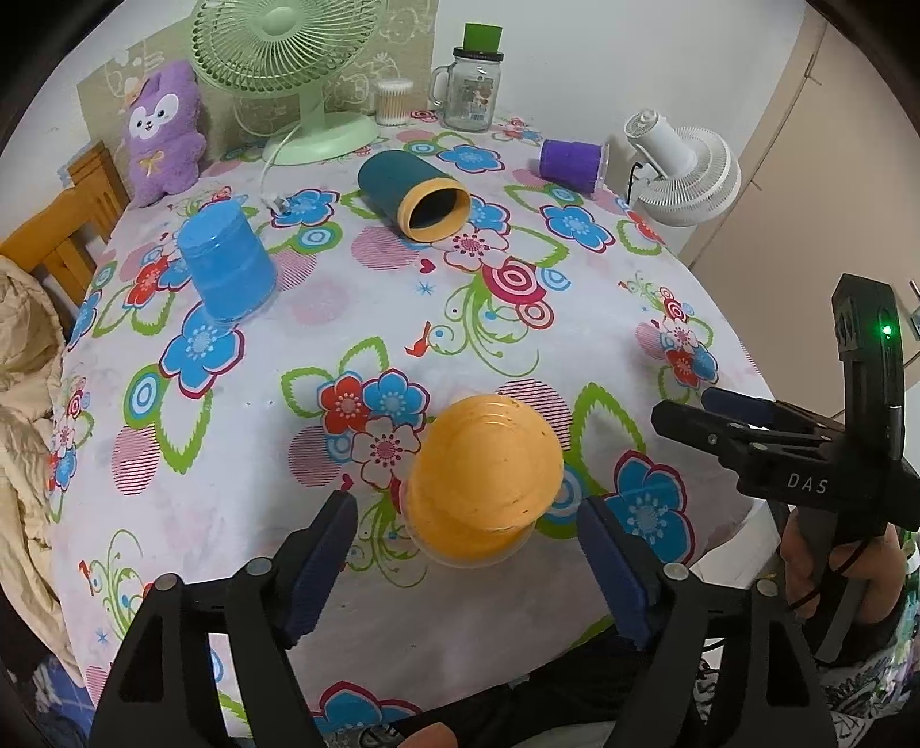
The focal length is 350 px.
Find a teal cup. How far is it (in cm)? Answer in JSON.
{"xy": [413, 196], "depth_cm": 24.0}
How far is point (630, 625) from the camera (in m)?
0.07
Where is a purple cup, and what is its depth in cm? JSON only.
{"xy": [571, 161], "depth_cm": 32.9}
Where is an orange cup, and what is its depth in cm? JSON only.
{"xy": [483, 472], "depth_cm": 12.2}
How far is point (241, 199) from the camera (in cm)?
30.7
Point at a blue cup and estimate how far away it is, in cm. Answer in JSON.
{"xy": [226, 271], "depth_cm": 19.0}
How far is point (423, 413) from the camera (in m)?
0.22
